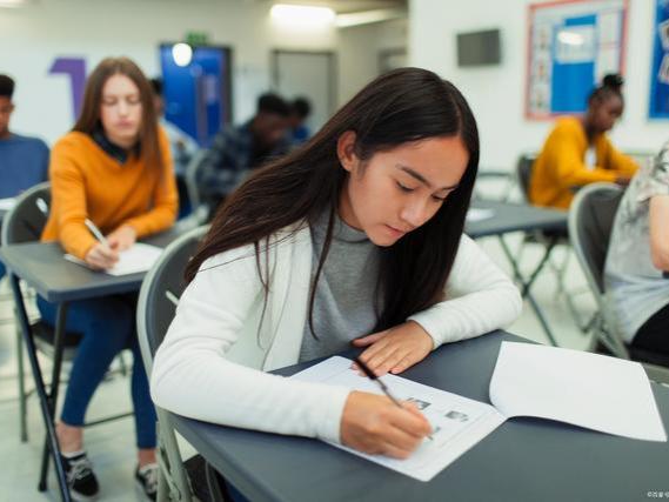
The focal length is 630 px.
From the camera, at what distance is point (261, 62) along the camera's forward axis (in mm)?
8936

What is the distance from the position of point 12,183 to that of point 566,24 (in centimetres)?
434

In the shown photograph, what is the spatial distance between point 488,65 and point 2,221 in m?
4.68

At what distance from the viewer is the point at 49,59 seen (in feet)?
23.9

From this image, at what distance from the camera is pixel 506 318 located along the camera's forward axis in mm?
1149

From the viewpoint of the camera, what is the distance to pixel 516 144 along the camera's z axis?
5707 millimetres

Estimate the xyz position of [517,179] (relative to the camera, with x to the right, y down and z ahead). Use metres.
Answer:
(1.12, -0.44, 3.87)

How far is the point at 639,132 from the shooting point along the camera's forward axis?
481 centimetres

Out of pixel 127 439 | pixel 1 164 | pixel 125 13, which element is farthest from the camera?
pixel 125 13

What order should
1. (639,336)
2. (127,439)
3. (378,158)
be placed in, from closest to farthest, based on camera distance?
1. (378,158)
2. (639,336)
3. (127,439)

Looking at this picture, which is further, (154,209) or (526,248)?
(526,248)

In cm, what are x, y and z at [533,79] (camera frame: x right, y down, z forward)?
(173, -150, 551)

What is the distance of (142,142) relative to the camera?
2133 millimetres

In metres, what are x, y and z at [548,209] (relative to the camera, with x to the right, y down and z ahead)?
(0.91, -0.18, 2.70)

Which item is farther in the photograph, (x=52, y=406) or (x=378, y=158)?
(x=52, y=406)

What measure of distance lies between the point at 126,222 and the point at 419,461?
63.8 inches

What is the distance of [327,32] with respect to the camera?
975 cm

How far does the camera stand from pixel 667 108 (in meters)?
4.61

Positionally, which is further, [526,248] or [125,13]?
[125,13]

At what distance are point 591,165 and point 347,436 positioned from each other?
3.21m

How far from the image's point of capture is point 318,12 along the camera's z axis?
9443 mm

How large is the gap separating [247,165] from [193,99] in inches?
205

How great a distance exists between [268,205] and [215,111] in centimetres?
799
